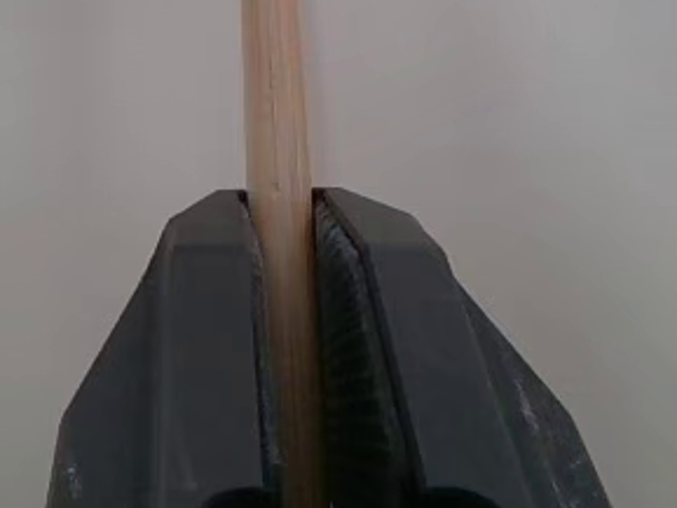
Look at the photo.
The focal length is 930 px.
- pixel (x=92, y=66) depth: 5.7 in
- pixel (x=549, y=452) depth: 2.7 in
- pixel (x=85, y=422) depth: 2.5 in
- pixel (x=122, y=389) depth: 2.6 in
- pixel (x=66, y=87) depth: 5.6 in
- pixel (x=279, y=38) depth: 4.3 in
